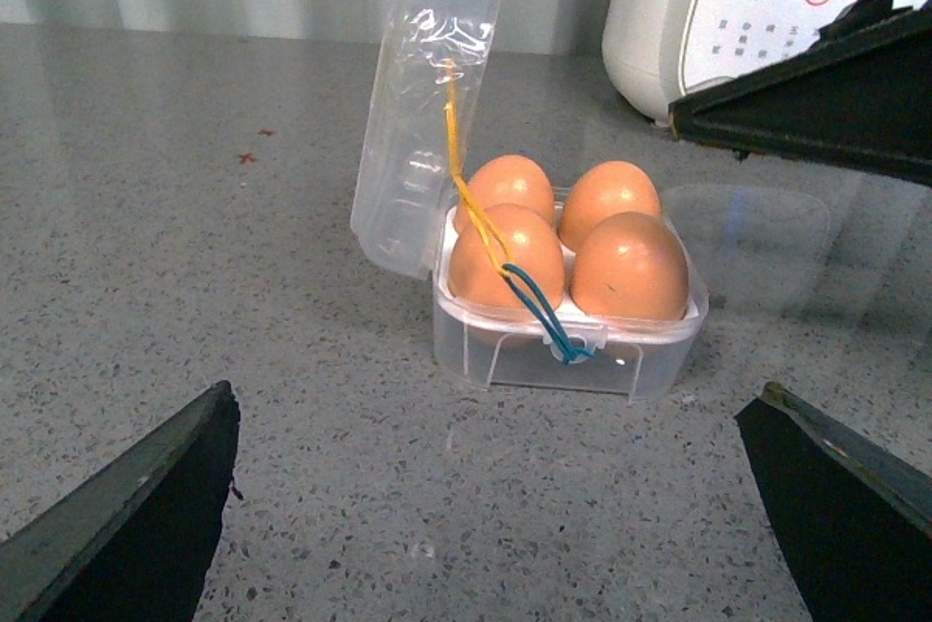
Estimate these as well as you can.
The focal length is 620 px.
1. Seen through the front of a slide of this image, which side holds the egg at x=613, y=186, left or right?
right
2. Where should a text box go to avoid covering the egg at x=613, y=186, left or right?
left
